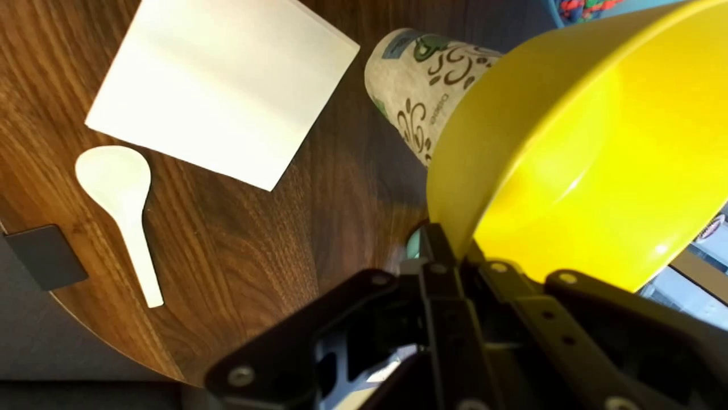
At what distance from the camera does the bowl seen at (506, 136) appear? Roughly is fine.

About 13 cm.

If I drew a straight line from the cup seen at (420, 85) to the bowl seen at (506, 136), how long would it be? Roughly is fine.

Looks like 11 cm.

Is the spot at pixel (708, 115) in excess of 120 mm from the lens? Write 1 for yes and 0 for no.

1

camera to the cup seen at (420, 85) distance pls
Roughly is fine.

Estimated at 23 cm.

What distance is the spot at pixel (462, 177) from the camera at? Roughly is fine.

Approximately 15 cm.

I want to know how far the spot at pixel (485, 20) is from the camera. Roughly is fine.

Looks like 31 cm.

